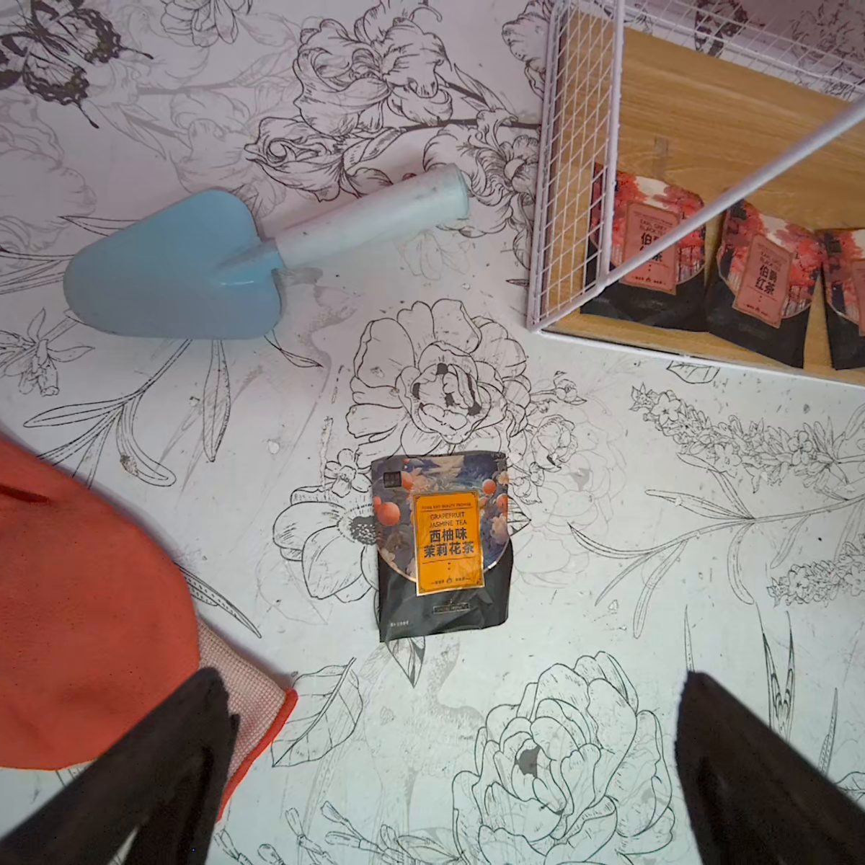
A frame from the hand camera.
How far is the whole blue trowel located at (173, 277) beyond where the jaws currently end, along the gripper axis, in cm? Around 18.4 cm
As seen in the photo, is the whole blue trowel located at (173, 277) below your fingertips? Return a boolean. False
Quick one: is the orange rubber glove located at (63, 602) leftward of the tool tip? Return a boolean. True
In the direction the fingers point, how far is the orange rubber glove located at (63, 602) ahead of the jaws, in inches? Around 3.9 in
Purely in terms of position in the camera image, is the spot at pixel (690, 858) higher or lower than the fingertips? Lower
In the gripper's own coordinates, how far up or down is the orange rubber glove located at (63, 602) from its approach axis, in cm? Down 7.8 cm
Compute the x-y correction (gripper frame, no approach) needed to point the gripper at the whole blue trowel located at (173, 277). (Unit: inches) Left 5.5 in; up 1.6 in
